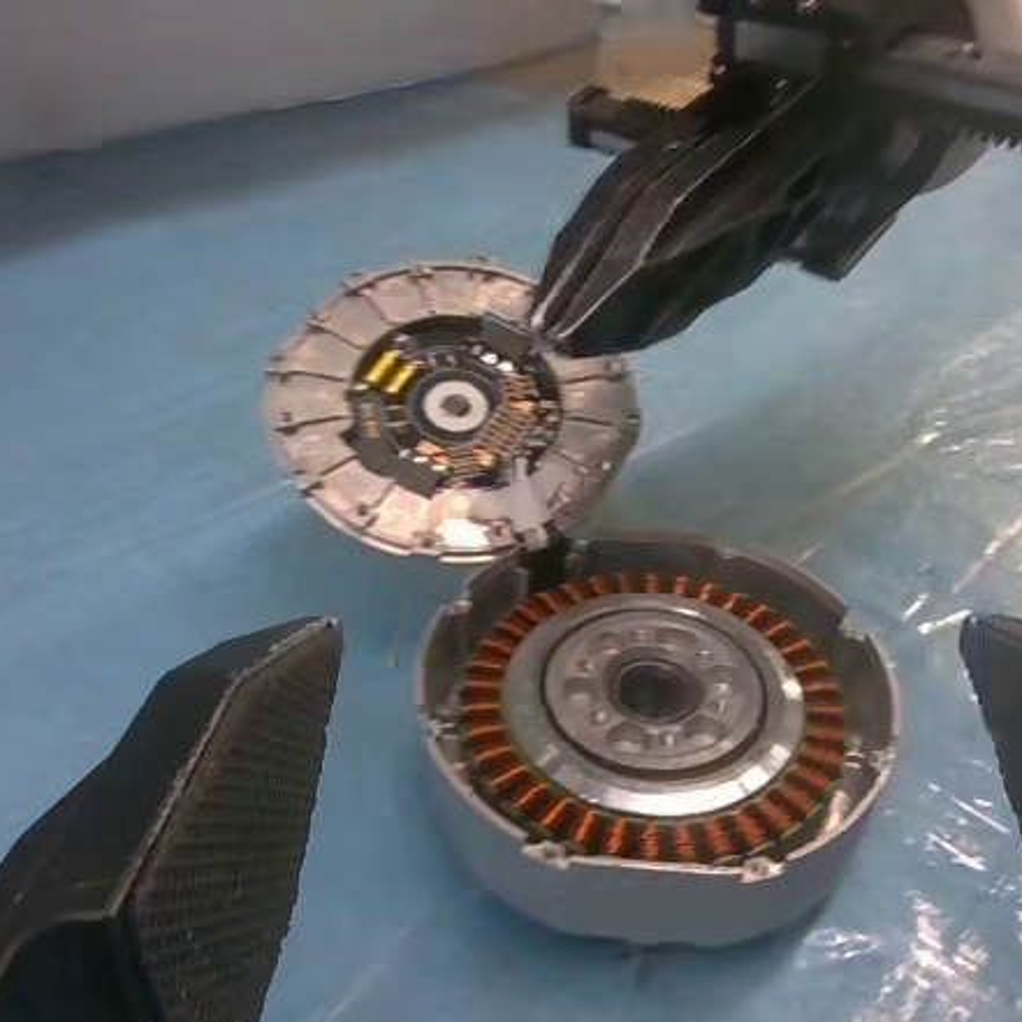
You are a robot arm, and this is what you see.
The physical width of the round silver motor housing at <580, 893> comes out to 9 centimetres.
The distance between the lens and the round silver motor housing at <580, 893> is 15 centimetres.
